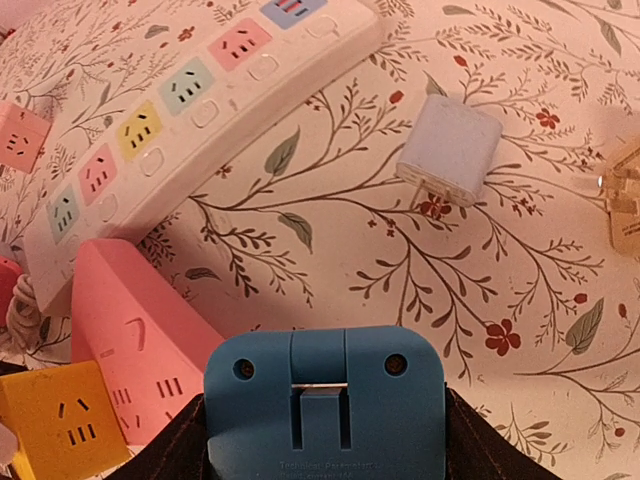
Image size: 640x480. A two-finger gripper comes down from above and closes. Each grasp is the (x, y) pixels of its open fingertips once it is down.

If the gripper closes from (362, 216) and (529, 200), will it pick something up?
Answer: No

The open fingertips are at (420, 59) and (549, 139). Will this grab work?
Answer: No

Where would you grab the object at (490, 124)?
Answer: [[393, 134], [503, 182]]

